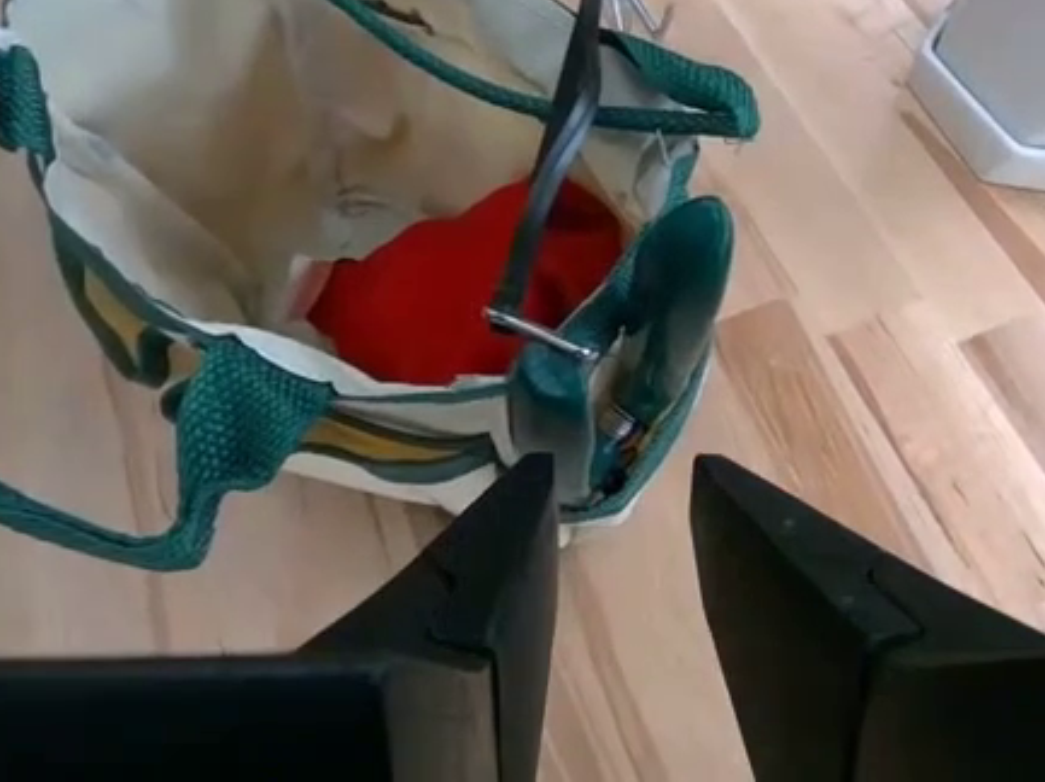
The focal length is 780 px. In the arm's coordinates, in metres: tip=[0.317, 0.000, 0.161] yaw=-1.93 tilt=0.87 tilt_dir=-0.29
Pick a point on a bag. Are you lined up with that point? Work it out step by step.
Bag: at (261, 78)
Going straight down, the gripper lands at: (640, 655)
Error right in the image ≈ -0.120 m
Error up in the image ≈ 0.171 m
Image right, in the arm's axes = (cos(yaw), sin(yaw)) = (cos(-1.93), sin(-1.93)) = (-0.352, -0.936)
Image up, in the arm's axes = (-sin(yaw), cos(yaw)) = (0.936, -0.352)
Move = error right × image right + error up × image up = -0.120 × (-0.352, -0.936) + 0.171 × (0.936, -0.352) = (0.202, 0.052) m
Target = tip + move = (0.317, 0.000) + (0.202, 0.052) = (0.519, 0.052) m
Distance to move = √(0.202² + 0.052²) = 0.209 m
Lined up (within 0.02 m)? 0.209 ≥ 0.02, so no
